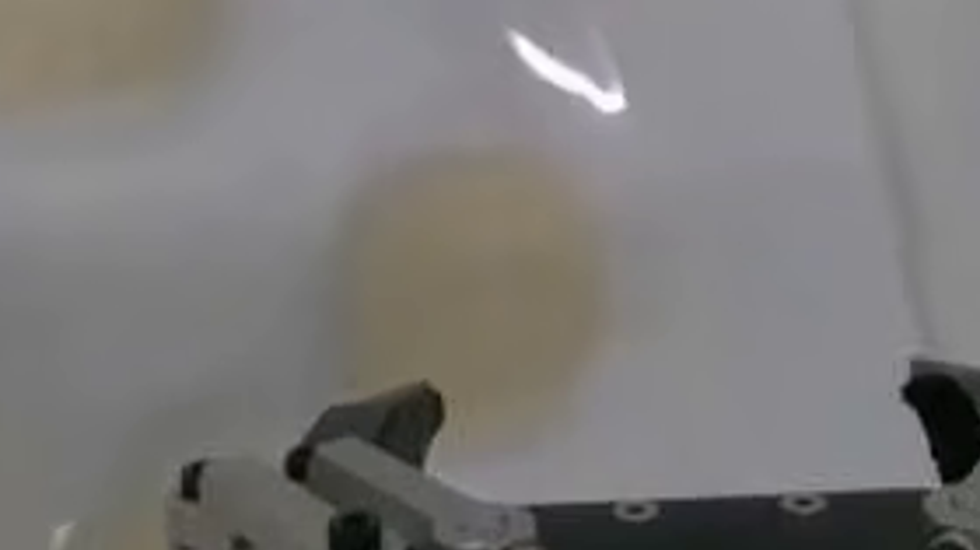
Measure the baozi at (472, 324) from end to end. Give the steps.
Real size: about 8.7 cm
Edge pixels: (472, 155), (472, 439)
Apparent size = 439 - 155 = 284 px
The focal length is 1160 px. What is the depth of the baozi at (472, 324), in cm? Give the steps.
Distance = focal length * real size / apparent size = 1160 * 8.7 / 284 = 35.5 cm
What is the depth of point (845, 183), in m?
0.503
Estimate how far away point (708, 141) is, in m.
0.451
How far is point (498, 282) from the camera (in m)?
0.364
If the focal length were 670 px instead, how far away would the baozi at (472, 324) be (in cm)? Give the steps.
Distance = focal length * real size / apparent size = 670 * 8.7 / 284 = 20.5 cm
